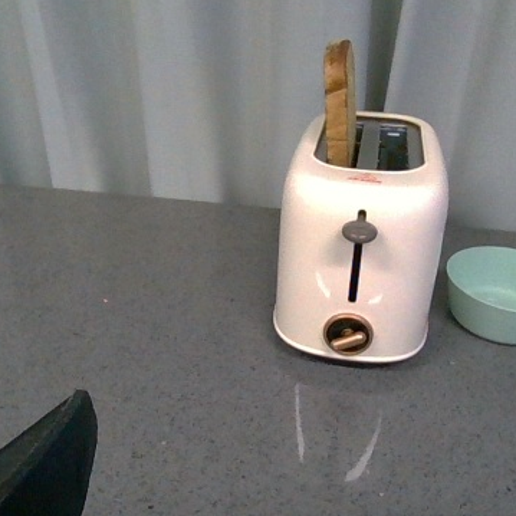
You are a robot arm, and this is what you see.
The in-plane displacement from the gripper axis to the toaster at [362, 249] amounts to 6 cm to the right and 11 cm down.
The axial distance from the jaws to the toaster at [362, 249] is 30 cm.
